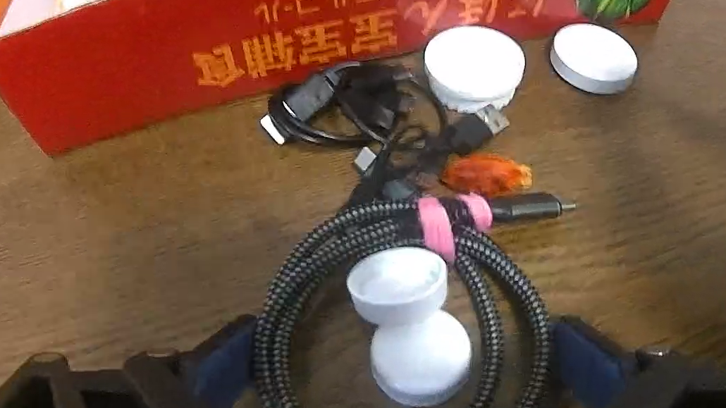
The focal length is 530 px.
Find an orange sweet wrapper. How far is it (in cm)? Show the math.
Location: (485, 174)
Edge pixels: (446, 167), (532, 183)
Size in pixels = sqrt((532 - 446)^2 + (183 - 167)^2) = 87 px
True size ≈ 3.1 cm
Distance = focal length * true size / size in pixels = 530 * 3.1 / 87 = 18.9 cm
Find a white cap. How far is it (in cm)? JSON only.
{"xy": [591, 56], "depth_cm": 22.4}
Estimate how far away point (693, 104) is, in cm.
22.2
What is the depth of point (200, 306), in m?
0.166
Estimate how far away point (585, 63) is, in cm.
22.1
